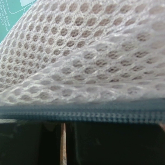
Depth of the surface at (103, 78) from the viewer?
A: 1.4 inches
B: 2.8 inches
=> B
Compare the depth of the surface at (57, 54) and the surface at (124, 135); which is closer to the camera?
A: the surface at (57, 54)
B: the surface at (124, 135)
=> B
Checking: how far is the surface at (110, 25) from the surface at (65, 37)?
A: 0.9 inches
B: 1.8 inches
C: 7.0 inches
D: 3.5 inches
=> A
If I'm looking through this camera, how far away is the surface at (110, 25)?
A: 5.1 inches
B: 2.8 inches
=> B
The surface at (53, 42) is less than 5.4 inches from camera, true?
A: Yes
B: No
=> A
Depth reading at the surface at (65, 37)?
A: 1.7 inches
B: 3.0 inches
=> B
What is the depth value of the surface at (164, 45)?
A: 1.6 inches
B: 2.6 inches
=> B
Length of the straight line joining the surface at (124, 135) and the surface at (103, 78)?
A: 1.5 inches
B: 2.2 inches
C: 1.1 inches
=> A
